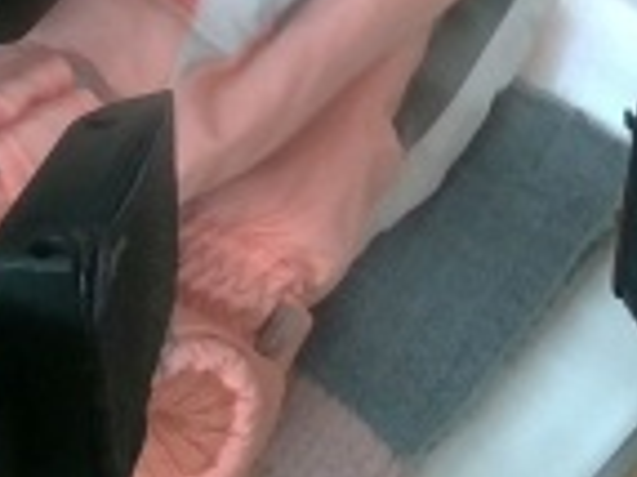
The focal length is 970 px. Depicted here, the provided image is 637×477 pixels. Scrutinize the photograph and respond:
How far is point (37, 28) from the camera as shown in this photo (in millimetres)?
189

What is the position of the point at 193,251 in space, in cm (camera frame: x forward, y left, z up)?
(20.0, 2.6, -0.2)

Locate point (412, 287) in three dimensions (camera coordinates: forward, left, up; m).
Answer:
(0.270, -0.026, -0.013)

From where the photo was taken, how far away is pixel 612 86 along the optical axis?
0.283 meters

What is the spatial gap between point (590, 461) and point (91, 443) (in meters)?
0.205

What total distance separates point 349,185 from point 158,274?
4.69 inches

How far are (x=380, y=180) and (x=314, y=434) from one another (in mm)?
82

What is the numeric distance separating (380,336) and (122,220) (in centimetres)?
19.3

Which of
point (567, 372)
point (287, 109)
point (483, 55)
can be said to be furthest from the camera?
point (567, 372)

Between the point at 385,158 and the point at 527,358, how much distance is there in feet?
0.267

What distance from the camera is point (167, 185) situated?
0.315 feet

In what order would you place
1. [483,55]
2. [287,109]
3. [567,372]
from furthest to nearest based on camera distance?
1. [567,372]
2. [483,55]
3. [287,109]

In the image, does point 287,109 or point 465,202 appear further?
point 465,202

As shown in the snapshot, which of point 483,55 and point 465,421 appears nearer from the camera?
point 483,55

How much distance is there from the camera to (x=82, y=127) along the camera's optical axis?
3.74 inches

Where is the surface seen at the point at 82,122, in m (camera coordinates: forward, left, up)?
(0.096, 0.024, 0.012)

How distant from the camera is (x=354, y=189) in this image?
0.689 feet

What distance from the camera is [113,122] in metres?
0.096

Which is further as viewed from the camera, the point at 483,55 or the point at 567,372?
the point at 567,372

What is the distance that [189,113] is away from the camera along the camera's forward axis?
183 millimetres

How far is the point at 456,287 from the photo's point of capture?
26.8 centimetres

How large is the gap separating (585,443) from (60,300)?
212 millimetres

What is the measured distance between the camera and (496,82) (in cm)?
24.2
